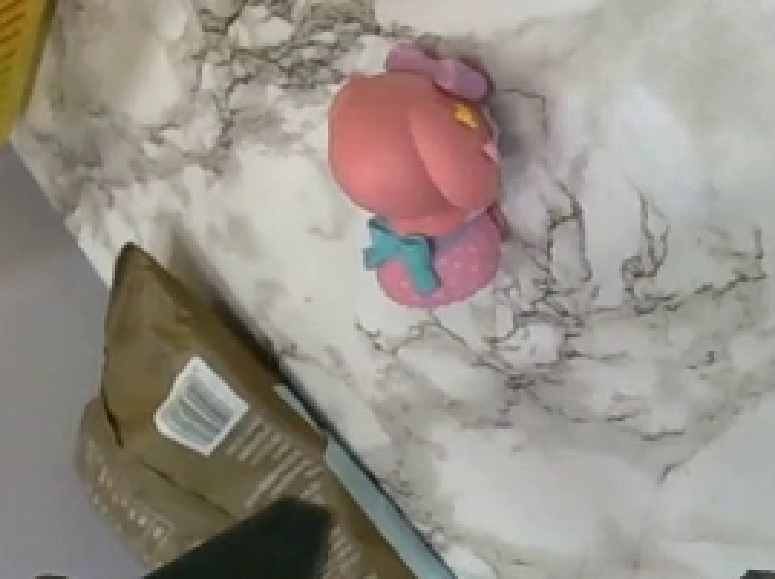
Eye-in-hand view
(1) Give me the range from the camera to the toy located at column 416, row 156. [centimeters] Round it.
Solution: 27 cm from the camera.
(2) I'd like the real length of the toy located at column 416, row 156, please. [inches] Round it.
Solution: About 3 in, I think.
